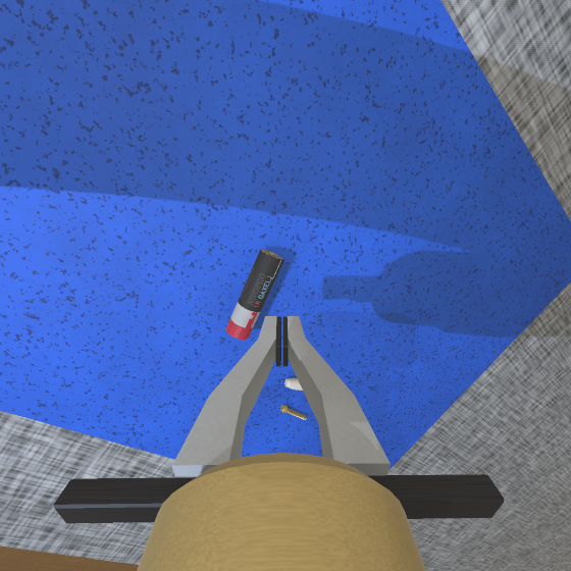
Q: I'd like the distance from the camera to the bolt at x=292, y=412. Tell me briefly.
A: Depth: 8.8 inches.
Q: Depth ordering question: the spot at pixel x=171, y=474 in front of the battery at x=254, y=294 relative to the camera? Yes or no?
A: no
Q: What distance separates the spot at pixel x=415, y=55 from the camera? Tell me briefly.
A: Approximately 6.0 inches.
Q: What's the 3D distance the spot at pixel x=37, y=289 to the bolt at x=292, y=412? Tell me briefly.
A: Just about 8.4 inches.
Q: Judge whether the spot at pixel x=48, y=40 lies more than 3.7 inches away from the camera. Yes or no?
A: yes
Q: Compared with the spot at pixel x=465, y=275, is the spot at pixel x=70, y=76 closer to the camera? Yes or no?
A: yes
